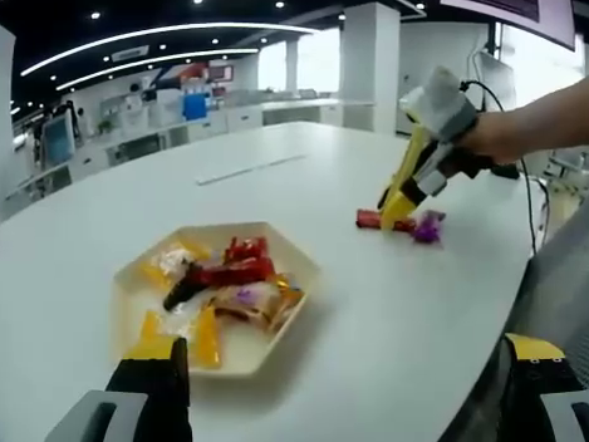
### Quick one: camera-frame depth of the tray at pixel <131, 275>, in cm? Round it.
25 cm from the camera.

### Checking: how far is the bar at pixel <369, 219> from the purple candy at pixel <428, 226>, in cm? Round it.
They're about 8 cm apart.

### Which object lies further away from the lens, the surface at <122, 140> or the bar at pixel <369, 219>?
The surface at <122, 140>.

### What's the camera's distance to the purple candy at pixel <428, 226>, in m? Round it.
0.32 m from the camera.

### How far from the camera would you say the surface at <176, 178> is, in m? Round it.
Looks like 0.63 m.

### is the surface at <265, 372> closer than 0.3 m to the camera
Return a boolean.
True

